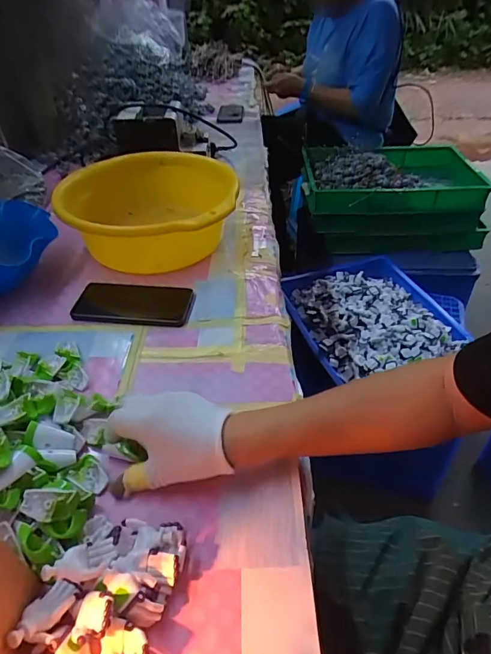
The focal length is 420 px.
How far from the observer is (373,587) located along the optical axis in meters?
0.406

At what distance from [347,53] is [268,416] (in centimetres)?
138.9

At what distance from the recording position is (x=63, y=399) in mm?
449

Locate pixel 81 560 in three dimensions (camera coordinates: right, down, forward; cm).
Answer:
(-13.0, 18.5, 33.3)

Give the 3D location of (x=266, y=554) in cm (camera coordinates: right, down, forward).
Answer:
(1.8, 19.5, 36.0)

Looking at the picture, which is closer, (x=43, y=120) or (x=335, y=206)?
(x=43, y=120)

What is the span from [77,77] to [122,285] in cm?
75.9

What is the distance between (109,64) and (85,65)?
0.063 meters

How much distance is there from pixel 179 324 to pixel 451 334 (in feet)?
2.431

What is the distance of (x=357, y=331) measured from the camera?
102.5cm

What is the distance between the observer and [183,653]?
309mm

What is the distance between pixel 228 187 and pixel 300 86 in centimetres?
88.0

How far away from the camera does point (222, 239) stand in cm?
75.3

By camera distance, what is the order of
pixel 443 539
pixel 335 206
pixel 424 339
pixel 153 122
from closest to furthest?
pixel 443 539 → pixel 153 122 → pixel 424 339 → pixel 335 206

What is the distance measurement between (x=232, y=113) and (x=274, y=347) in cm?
101.4

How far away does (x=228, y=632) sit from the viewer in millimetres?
320

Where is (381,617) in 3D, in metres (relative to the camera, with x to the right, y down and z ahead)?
(0.124, 0.265, 0.383)

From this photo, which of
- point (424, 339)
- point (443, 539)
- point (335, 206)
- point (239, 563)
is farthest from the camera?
point (335, 206)

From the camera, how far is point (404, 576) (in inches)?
16.02

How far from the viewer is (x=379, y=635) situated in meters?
0.374

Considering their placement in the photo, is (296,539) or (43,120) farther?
(43,120)

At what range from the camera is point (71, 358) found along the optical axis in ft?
1.674
